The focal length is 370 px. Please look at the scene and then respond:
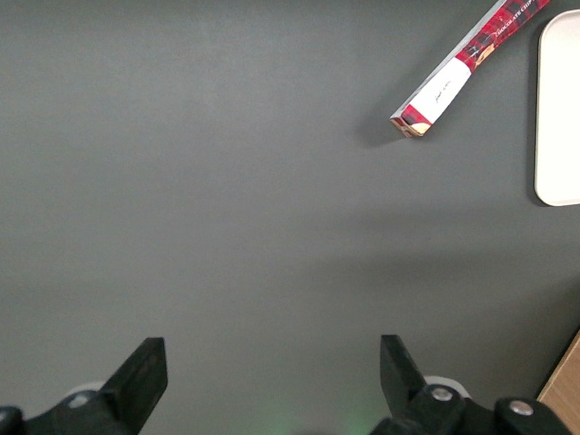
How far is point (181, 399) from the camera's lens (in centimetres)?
66.4

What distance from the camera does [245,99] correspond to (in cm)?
52.5

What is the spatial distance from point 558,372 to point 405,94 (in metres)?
0.527

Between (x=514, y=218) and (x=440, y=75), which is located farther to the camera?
(x=514, y=218)

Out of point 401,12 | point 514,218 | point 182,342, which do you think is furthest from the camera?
point 182,342

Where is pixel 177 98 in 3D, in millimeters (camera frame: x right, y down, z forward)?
(-159, -169, 527)

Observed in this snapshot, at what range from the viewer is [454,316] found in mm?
603

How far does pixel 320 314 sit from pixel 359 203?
0.646 ft

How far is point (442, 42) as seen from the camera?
0.496 metres

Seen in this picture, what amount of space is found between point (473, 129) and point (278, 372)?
505 mm

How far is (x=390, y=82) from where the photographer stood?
51.2 cm

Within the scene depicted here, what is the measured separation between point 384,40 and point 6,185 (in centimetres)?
59.6

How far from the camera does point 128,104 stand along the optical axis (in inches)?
20.91

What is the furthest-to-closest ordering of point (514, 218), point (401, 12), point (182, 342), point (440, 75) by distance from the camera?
point (182, 342)
point (514, 218)
point (401, 12)
point (440, 75)

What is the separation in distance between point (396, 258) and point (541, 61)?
0.343 meters

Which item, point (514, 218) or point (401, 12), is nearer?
point (401, 12)

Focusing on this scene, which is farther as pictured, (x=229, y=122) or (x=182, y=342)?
(x=182, y=342)

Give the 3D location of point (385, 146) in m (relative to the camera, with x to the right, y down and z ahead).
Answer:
(0.140, -0.103, 0.534)

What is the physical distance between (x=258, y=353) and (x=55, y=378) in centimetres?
36.4

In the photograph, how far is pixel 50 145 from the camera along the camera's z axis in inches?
21.58

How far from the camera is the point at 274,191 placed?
558 millimetres

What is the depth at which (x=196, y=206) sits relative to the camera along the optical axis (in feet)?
1.862

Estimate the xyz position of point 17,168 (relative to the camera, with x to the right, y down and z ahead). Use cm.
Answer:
(-40.8, -7.3, 55.8)
